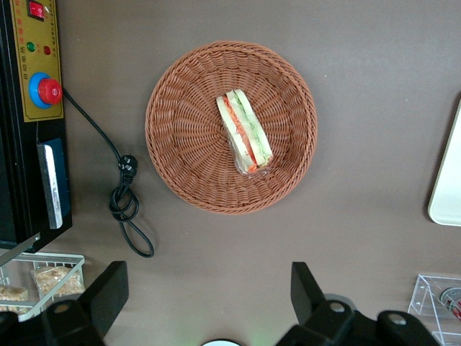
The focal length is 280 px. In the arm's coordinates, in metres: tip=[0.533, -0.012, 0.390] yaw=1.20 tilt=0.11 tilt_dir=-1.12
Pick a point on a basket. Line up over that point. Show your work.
Basket: at (181, 138)
Spot straight below the gripper: (238, 163)
Error right in the picture ≈ -0.111 m
Error up in the picture ≈ 0.033 m
Picture right, in the arm's axes = (cos(yaw), sin(yaw)) = (cos(1.20), sin(1.20)) = (0.362, 0.932)
Picture up, in the arm's axes = (-sin(yaw), cos(yaw)) = (-0.932, 0.362)
Move = error right * picture right + error up * picture up = -0.111 * (0.362, 0.932) + 0.033 * (-0.932, 0.362) = (-0.071, -0.092) m
New position = tip + move = (0.533, -0.012) + (-0.071, -0.092) = (0.462, -0.104) m
Length of the move = sqrt((-0.071)^2 + (-0.092)^2) = 0.116 m
Already lined up (within 0.02 m)? 0.116 >= 0.02, so no
